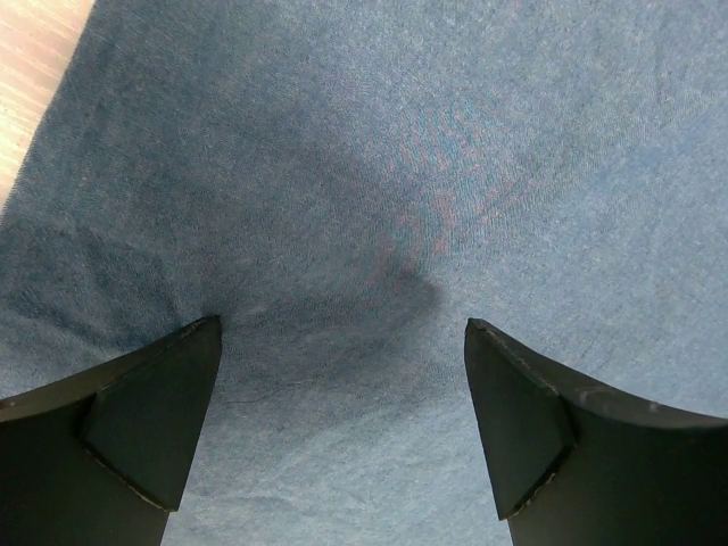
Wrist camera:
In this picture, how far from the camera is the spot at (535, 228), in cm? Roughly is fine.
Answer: 16
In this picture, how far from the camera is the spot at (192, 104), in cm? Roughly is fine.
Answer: 11
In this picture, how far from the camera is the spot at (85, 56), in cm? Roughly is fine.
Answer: 10
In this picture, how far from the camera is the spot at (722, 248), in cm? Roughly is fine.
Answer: 20
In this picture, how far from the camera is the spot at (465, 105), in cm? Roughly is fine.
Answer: 13
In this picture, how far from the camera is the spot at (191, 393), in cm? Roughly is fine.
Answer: 13
